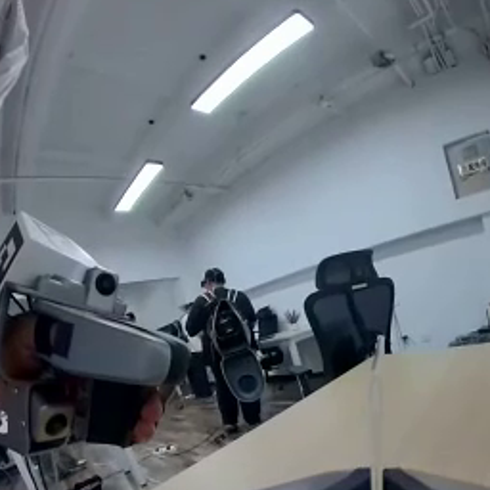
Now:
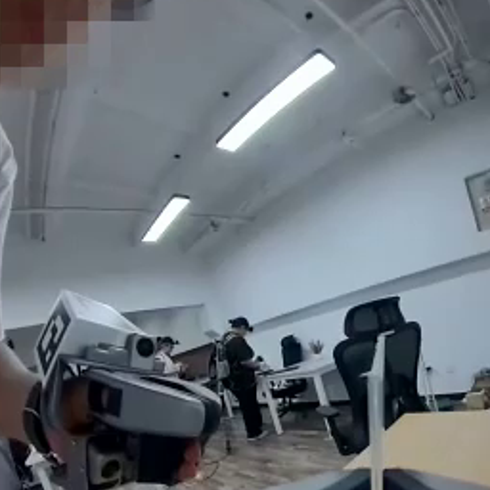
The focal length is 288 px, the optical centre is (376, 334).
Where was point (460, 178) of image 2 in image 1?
[439, 146]
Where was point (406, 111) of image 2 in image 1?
[386, 77]
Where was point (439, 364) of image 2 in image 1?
[415, 333]
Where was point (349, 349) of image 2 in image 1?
[319, 301]
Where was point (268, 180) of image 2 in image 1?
[244, 147]
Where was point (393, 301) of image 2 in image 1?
[366, 254]
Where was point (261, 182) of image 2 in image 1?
[236, 149]
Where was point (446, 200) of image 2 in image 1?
[425, 167]
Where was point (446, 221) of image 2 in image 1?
[424, 188]
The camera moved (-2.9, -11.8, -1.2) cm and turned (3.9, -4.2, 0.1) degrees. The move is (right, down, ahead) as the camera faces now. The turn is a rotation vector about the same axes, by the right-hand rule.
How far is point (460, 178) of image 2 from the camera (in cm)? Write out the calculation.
Same point in image 1: (439, 146)
Lens distortion: too large to triangulate
Depth by eye: about 222.6 cm
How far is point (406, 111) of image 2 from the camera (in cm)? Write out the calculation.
Same point in image 1: (386, 77)
Lens distortion: too large to triangulate
Depth by eye: about 217.9 cm
